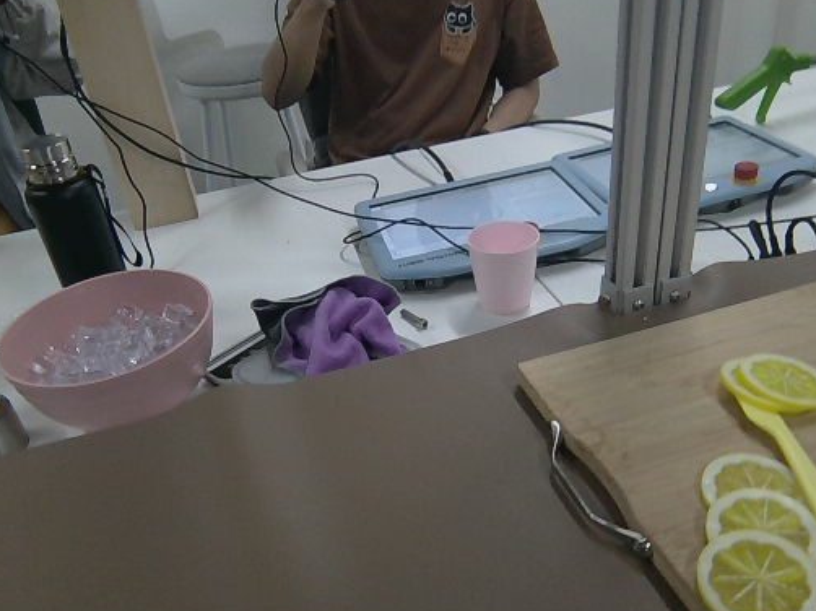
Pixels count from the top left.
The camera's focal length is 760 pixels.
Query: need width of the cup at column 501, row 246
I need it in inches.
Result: 2.5 inches
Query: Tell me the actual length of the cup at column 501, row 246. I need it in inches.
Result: 3.9 inches
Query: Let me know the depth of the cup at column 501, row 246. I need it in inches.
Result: 31.7 inches
